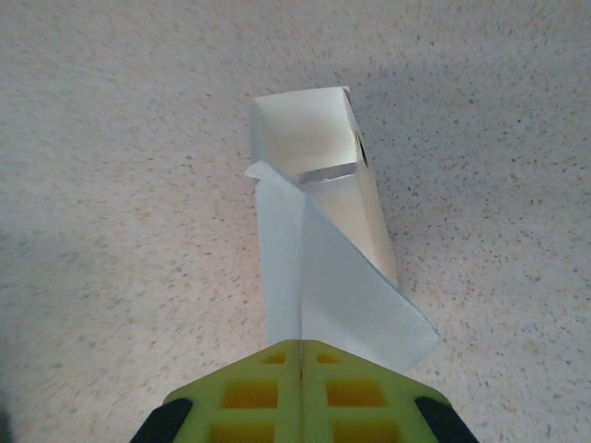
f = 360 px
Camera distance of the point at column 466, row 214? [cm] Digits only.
30.0
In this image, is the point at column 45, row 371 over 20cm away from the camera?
Yes.
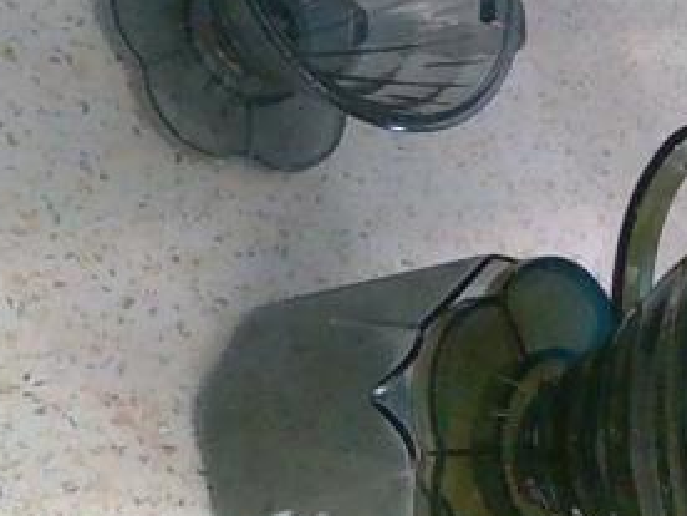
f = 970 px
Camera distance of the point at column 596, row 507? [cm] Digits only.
19.8
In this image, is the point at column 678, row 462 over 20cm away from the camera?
No.
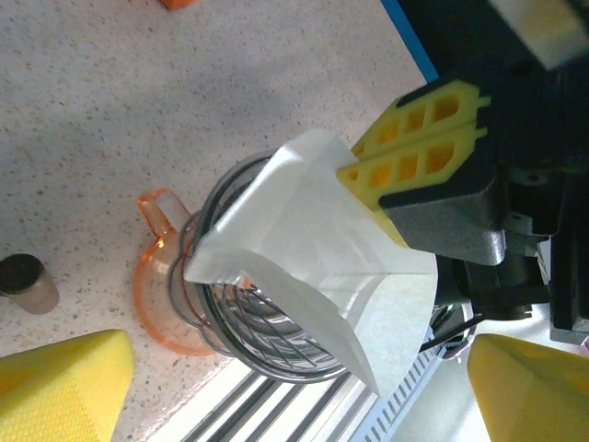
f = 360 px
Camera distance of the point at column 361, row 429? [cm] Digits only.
34.7
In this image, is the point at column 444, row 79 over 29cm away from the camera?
No.
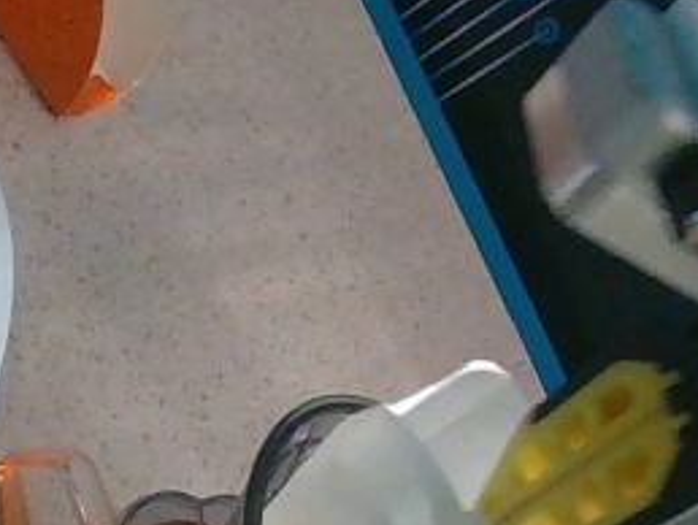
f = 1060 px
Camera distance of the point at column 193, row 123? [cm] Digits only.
58.9
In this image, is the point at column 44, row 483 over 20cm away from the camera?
Yes.
